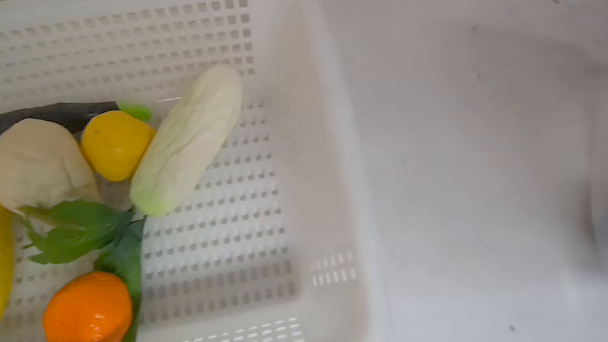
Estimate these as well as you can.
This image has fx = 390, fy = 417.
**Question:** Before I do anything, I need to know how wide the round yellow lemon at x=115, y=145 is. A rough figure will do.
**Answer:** 5 centimeters

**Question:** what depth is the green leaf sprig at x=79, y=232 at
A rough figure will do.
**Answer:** 28 centimeters

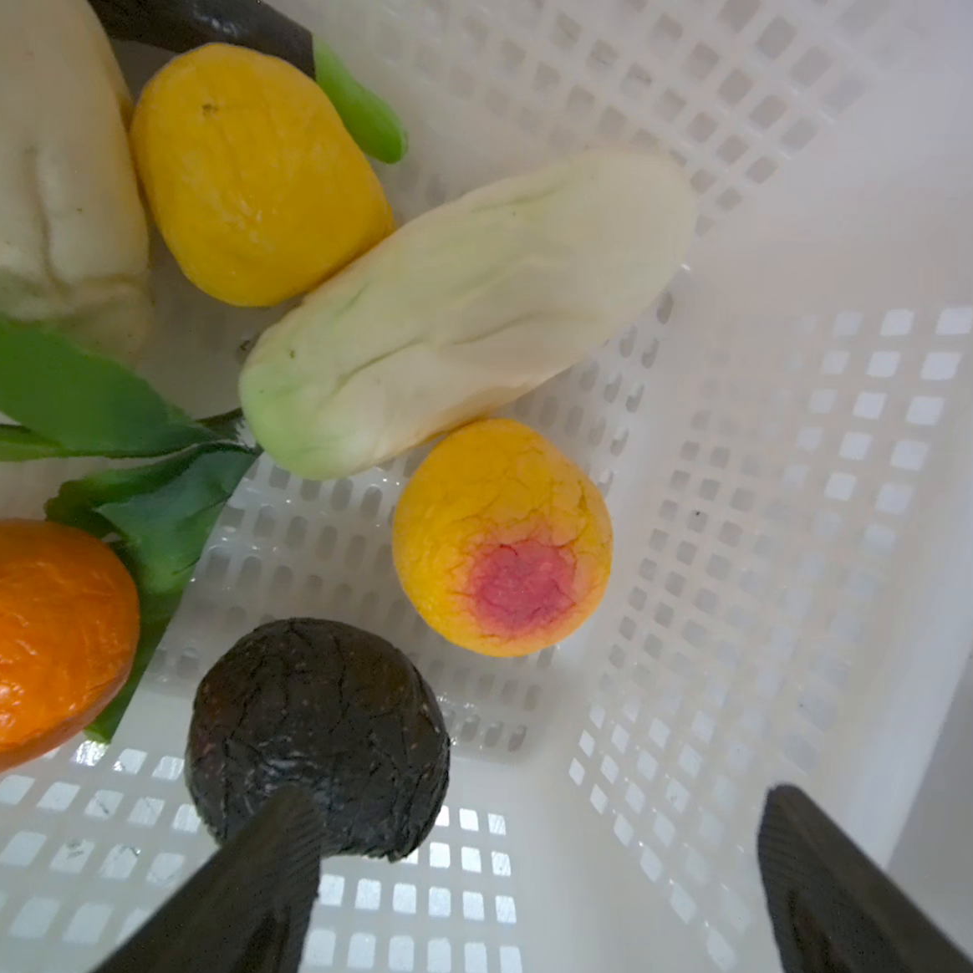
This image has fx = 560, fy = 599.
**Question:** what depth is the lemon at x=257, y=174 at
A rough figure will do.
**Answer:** 12 centimeters

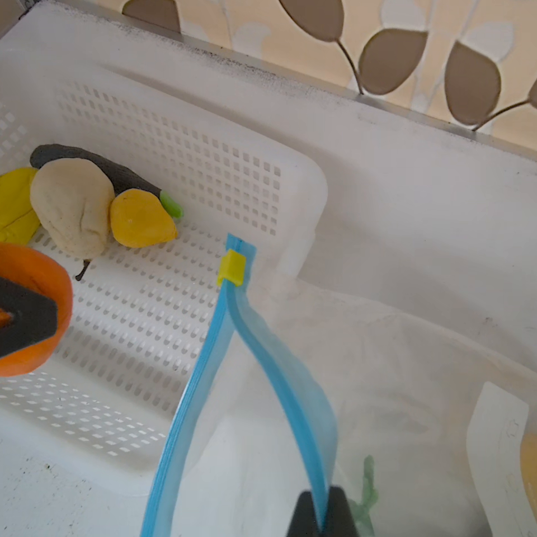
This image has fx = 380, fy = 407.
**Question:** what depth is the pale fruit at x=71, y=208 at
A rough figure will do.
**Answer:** 33 centimeters

